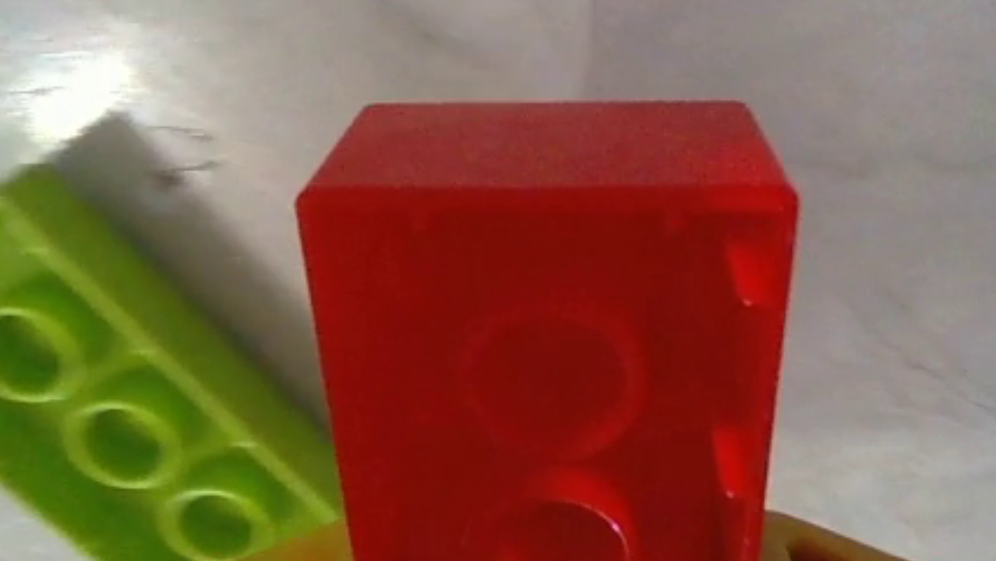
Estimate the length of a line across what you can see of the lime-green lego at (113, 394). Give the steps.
True size ≈ 3.3 cm
Edge pixels: (20, 500), (194, 304)
Size in pixels = √((194 − 20)² + (500 − 304)²) = 262 px
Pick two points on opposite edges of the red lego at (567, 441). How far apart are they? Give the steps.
True size ≈ 3.1 cm
Edge pixels: (337, 441), (772, 441)
Size in pixels = 772 − 337 = 435 px
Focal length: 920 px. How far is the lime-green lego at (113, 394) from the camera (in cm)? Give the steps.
Distance = focal length × true size ÷ size in pixels = 920 × 3.3 ÷ 262 = 11.6 cm
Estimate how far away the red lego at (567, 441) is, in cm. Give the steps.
Distance = focal length × true size ÷ size in pixels = 920 × 3.1 ÷ 435 = 6.6 cm
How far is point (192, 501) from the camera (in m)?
0.117
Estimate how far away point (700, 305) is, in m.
0.062
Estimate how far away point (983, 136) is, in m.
0.107
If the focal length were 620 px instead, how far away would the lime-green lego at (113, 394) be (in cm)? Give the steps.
Distance = focal length × true size ÷ size in pixels = 620 × 3.3 ÷ 262 = 7.8 cm
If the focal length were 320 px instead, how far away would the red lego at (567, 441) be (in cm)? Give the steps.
Distance = focal length × true size ÷ size in pixels = 320 × 3.1 ÷ 435 = 2.3 cm
